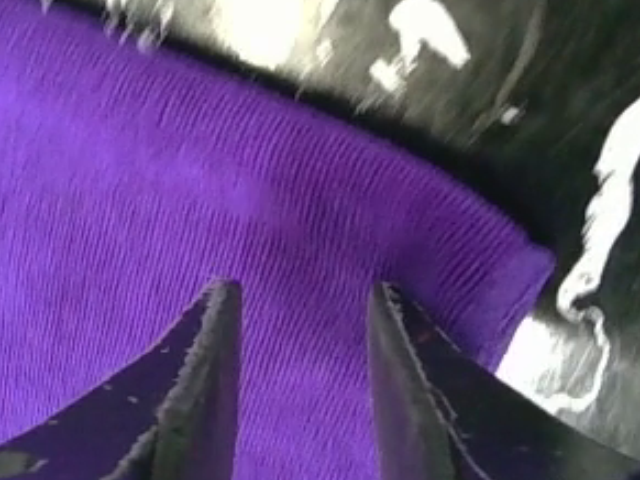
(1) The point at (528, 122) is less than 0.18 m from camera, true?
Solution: Yes.
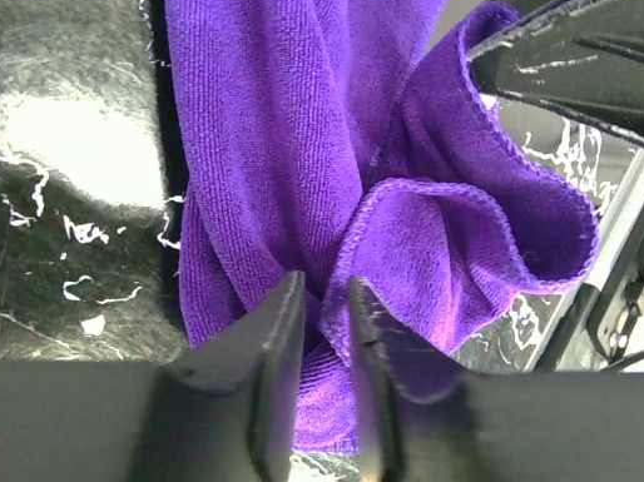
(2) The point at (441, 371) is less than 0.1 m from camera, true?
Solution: Yes.
